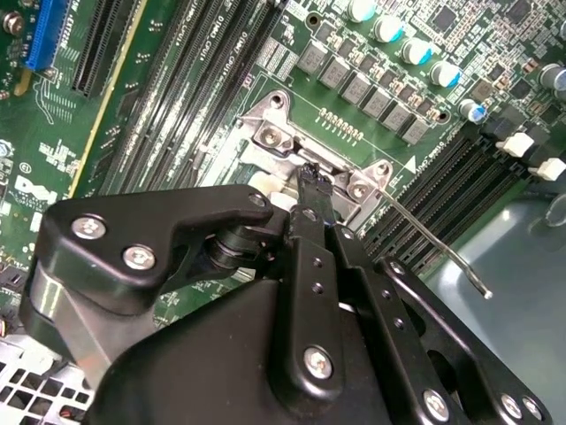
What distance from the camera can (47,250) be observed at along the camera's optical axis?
0.215 feet

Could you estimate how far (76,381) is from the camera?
9.99 inches

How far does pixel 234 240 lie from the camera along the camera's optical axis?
0.109 metres

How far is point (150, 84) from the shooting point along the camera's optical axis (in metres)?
0.138

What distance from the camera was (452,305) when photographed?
172mm

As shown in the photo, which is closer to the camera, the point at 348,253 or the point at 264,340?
the point at 264,340

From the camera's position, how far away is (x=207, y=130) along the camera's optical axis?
0.148 meters

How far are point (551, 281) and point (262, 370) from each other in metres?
0.134

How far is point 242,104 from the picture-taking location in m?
0.144

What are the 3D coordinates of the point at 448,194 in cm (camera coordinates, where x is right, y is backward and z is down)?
(7.7, -16.1, -0.8)

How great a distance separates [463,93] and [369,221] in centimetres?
6.9

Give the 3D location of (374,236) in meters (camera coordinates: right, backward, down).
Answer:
(0.046, -0.173, 0.013)

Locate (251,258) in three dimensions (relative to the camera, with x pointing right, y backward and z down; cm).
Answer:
(-1.0, -11.3, 1.5)

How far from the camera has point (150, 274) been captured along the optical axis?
68 millimetres

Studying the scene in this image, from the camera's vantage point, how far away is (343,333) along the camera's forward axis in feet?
0.278

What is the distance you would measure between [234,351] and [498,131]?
124mm

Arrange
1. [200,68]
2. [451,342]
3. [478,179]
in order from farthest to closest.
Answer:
[478,179], [200,68], [451,342]

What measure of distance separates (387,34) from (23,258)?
0.680 feet

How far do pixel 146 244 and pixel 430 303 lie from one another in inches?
3.36

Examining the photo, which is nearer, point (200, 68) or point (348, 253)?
point (348, 253)

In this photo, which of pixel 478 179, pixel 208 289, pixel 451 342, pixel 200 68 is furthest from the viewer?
pixel 208 289

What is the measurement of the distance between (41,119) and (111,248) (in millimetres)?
116

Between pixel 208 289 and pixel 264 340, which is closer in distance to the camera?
pixel 264 340
